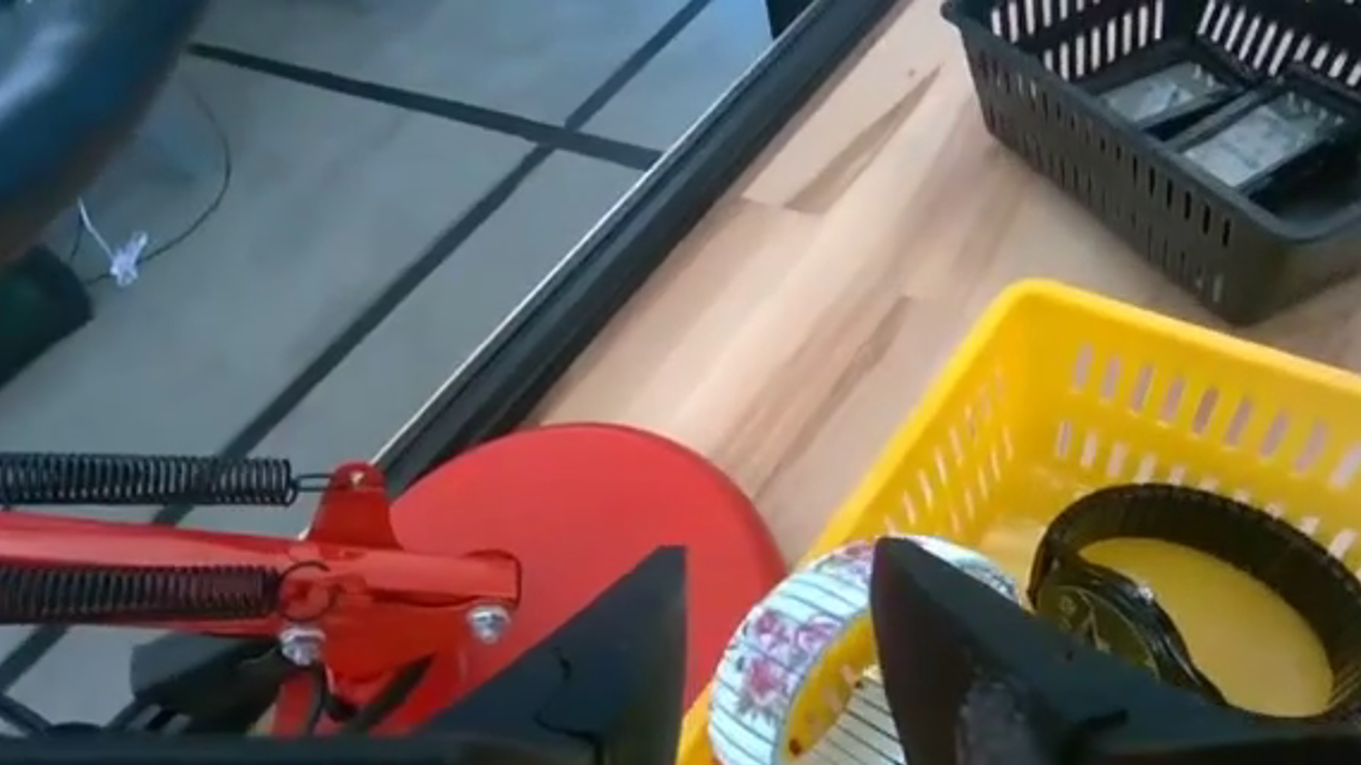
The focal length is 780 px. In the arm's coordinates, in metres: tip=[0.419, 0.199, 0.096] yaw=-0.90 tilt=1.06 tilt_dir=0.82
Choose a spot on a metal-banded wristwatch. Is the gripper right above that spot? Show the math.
Metal-banded wristwatch: pixel (1091, 601)
Spot straight below the gripper: (825, 659)
Error right in the image: about 0.053 m
Error up in the image: about 0.023 m
Image right, in the arm's axes = (cos(yaw), sin(yaw)) = (cos(-0.90), sin(-0.90)) = (0.622, -0.783)
Image up, in the arm's axes = (-sin(yaw), cos(yaw)) = (0.783, 0.622)
Move = error right * image right + error up * image up = 0.053 * (0.622, -0.783) + 0.023 * (0.783, 0.622) = (0.051, -0.027) m
Target = tip + move = (0.419, 0.199) + (0.051, -0.027) = (0.470, 0.172) m
Length of the move = sqrt(0.051^2 + (-0.027)^2) = 0.058 m
Lined up (within 0.02 m)? 0.058 >= 0.02, so no
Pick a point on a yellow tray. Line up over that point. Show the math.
Yellow tray: pixel (1091, 395)
Spot straight below the gripper: (825, 659)
Error right in the image: about 0.066 m
Error up in the image: about 0.072 m
Image right, in the arm's axes = (cos(yaw), sin(yaw)) = (cos(-0.90), sin(-0.90)) = (0.622, -0.783)
Image up, in the arm's axes = (-sin(yaw), cos(yaw)) = (0.783, 0.622)
Move = error right * image right + error up * image up = 0.066 * (0.622, -0.783) + 0.072 * (0.783, 0.622) = (0.097, -0.007) m
Target = tip + move = (0.419, 0.199) + (0.097, -0.007) = (0.516, 0.192) m
Length of the move = sqrt(0.097^2 + (-0.007)^2) = 0.097 m
Lined up before the move (within 0.02 m)? 0.097 >= 0.02, so no
